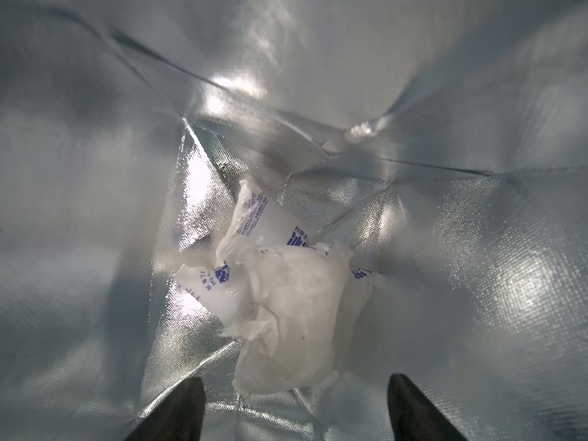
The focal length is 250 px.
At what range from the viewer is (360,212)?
0.21 m

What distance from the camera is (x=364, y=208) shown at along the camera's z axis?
0.21 m

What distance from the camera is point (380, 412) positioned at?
223mm

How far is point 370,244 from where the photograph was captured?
0.715 feet

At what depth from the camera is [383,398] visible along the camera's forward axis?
0.22 meters

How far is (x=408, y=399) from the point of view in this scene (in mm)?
76

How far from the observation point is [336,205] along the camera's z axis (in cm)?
21.2

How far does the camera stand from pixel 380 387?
0.22 meters

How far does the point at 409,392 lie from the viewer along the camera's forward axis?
77mm
